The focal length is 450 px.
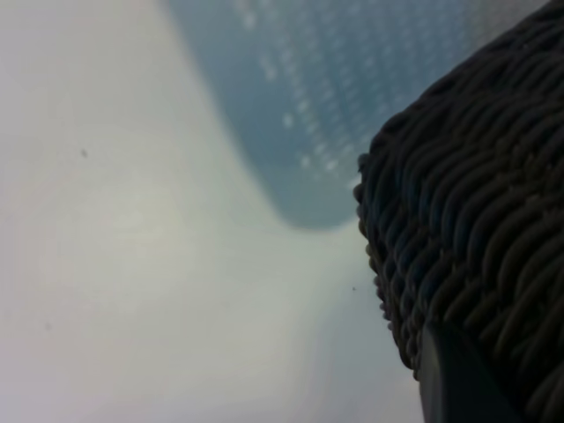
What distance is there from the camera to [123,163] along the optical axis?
195 mm

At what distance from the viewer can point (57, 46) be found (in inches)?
6.49
